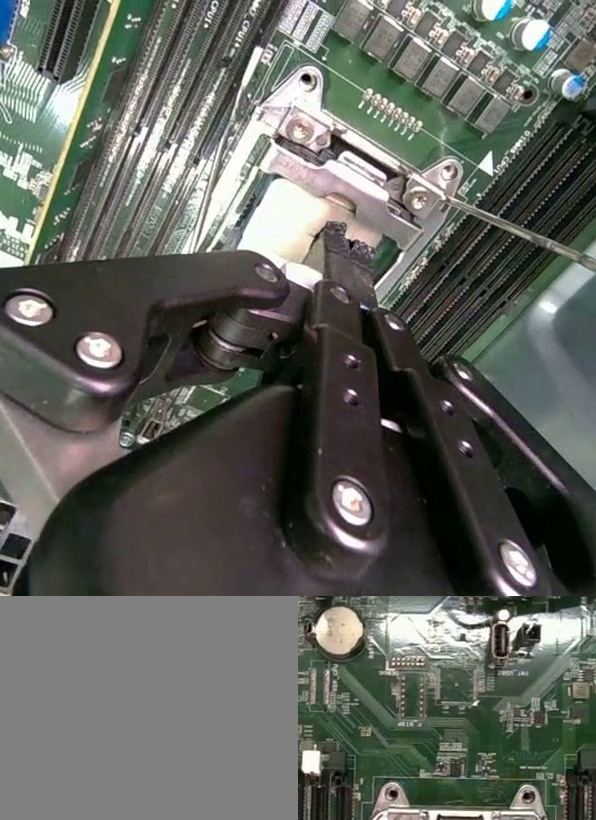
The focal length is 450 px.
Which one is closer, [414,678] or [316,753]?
[316,753]

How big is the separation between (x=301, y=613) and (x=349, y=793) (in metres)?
0.078

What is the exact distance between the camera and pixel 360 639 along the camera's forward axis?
0.613 ft

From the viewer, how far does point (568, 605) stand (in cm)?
19.7

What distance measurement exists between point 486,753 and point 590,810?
0.048 meters

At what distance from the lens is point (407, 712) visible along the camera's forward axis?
7.42 inches

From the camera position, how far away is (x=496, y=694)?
191 millimetres

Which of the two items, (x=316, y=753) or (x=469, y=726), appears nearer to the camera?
(x=316, y=753)

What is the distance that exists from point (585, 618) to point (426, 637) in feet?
0.221

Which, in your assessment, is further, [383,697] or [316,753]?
[383,697]

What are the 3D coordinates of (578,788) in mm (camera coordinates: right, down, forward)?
(53, 33, 183)

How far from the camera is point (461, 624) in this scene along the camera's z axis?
19.5 centimetres

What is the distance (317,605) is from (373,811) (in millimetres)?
90

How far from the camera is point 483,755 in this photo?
0.187 m

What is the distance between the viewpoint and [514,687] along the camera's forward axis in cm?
19.1

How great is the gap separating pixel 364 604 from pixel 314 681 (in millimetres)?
39

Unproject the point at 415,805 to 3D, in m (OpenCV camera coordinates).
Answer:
(-0.013, 0.040, 0.182)

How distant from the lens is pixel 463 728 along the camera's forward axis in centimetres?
18.8

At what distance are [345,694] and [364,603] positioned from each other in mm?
39

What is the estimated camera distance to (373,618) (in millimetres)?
194

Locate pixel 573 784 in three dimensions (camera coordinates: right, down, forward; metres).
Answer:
(0.051, 0.031, 0.183)
